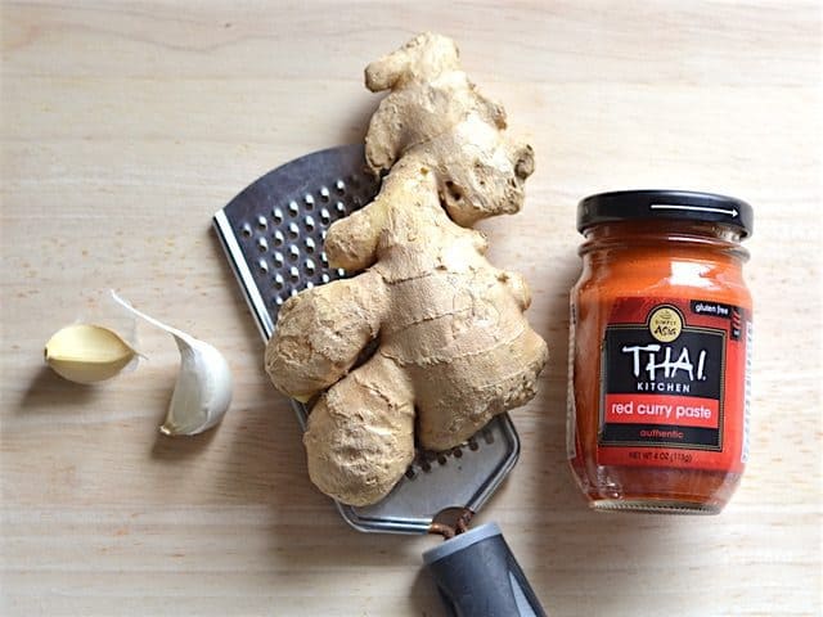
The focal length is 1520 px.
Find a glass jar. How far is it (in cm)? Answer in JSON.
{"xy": [660, 350], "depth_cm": 44.9}
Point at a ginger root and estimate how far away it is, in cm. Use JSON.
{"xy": [412, 288], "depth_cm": 45.0}
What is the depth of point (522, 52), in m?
0.505
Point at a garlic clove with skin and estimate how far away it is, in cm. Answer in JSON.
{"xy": [193, 382], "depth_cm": 48.2}
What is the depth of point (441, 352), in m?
0.449
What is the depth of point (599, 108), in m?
0.504
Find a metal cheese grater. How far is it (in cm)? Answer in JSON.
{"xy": [434, 481], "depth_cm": 49.2}
